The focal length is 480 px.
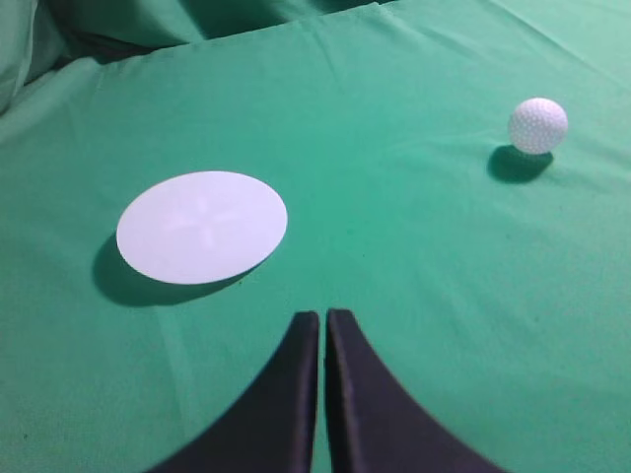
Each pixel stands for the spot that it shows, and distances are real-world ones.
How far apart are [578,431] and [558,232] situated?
0.421ft

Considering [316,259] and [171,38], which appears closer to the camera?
[316,259]

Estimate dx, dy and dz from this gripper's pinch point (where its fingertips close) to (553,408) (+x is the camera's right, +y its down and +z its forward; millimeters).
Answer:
(106, 54, 102)

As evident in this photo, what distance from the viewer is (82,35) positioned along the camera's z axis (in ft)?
2.15

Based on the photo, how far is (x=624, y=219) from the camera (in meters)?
0.30

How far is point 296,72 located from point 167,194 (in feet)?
0.81

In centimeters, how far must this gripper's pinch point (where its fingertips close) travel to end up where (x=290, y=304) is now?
17.1

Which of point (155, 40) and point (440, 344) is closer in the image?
point (440, 344)

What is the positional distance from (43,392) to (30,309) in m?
0.07

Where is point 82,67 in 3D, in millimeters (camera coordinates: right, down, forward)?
(-304, -198, 637)

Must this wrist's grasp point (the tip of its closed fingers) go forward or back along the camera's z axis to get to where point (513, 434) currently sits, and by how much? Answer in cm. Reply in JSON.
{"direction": "forward", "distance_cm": 9.6}

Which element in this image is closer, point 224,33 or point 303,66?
point 303,66

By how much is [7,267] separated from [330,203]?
0.781 feet

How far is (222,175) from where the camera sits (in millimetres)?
388

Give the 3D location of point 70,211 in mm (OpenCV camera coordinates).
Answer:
(-199, -7, 397)

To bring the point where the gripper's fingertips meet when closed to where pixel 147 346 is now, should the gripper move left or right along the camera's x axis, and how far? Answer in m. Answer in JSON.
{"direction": "left", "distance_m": 0.099}

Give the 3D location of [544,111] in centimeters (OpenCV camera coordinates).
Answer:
(16.1, -7.6, 34.4)

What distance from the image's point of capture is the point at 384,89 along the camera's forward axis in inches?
19.11

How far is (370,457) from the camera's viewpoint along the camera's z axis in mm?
63

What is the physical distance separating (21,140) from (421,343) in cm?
46.5

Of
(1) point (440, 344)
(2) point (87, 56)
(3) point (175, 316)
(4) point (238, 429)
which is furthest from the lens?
(2) point (87, 56)

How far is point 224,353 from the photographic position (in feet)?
0.89

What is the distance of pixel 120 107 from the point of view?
1.768 feet

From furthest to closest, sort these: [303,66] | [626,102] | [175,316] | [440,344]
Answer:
[303,66] > [626,102] > [175,316] > [440,344]

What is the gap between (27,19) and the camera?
1.939 feet

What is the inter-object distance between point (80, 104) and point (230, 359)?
42.3cm

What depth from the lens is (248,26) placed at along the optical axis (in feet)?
2.27
